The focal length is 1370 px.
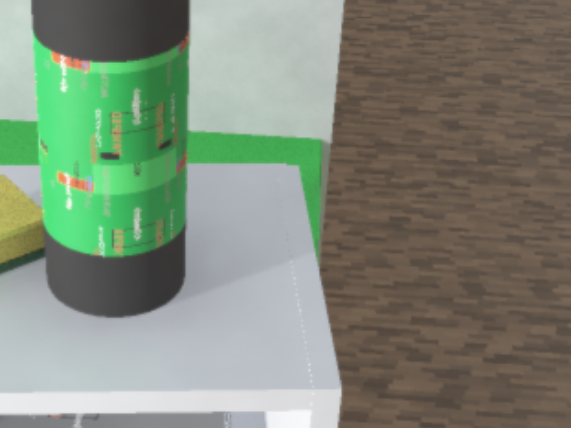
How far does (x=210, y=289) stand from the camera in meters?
0.743

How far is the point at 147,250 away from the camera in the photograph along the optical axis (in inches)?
27.56

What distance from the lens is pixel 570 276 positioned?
2488 millimetres

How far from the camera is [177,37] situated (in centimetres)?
64.8

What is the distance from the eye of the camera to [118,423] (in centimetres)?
89.2
